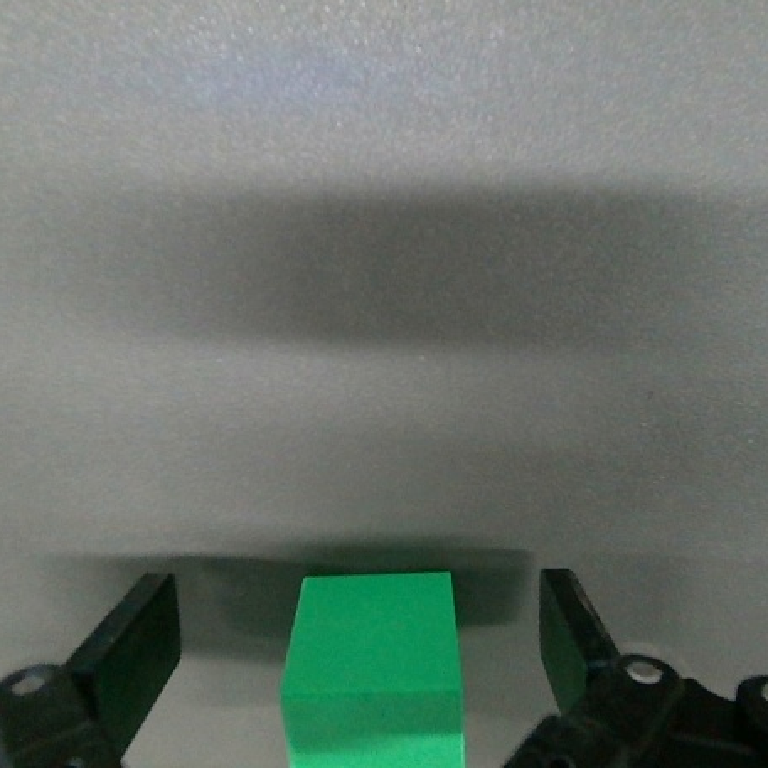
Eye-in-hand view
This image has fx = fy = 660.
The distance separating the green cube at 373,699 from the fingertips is 4.2 cm.
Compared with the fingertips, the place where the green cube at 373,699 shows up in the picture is lower.
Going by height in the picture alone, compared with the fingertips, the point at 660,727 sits lower.
